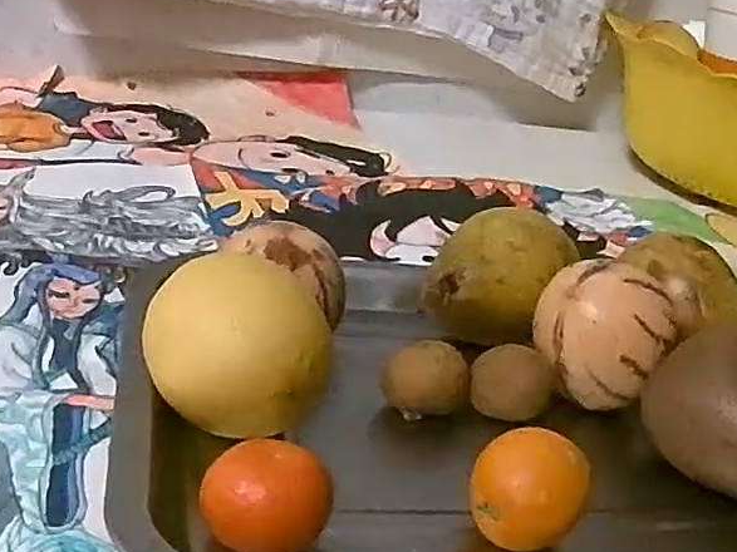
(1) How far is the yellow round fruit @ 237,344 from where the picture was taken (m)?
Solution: approximately 0.264 meters
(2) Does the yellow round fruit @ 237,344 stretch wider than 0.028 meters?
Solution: yes
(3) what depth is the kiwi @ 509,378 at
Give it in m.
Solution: approximately 0.307 meters
